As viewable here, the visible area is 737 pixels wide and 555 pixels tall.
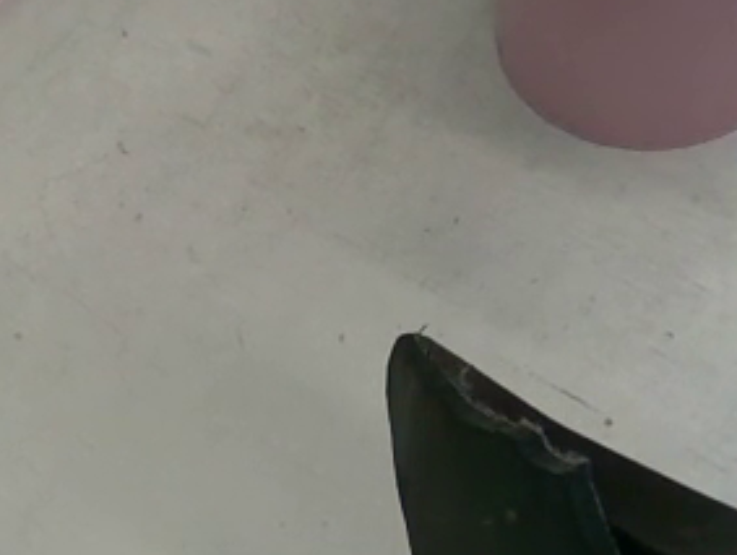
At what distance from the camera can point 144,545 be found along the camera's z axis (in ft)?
1.127

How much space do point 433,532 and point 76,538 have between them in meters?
0.252

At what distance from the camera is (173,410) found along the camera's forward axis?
14.22 inches

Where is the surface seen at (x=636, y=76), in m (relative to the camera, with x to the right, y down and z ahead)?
(0.082, -0.063, 0.335)

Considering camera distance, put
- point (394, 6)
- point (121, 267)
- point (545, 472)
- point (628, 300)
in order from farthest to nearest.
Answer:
1. point (394, 6)
2. point (121, 267)
3. point (628, 300)
4. point (545, 472)

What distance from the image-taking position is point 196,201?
0.392 m

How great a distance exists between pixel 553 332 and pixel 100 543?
169mm

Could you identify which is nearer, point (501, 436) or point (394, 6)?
point (501, 436)

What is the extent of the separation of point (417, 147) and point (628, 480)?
0.295m

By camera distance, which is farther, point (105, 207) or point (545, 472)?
point (105, 207)

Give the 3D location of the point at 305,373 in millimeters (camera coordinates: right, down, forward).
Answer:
(-23, 34, 360)

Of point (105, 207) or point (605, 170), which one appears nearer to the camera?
point (605, 170)

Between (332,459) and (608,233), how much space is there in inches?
4.75

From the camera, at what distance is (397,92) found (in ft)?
1.301

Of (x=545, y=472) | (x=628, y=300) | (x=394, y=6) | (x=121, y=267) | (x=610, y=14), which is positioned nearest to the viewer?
(x=545, y=472)

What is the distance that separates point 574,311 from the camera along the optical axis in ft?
1.165

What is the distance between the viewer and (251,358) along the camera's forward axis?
364 mm

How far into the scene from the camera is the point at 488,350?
35.4 cm

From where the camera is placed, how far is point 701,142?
369mm

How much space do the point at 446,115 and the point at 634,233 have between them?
0.079m

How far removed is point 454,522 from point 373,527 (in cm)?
22.4

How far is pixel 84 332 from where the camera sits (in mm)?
377

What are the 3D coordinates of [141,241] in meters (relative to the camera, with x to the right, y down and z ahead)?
(-0.088, -0.014, 0.389)
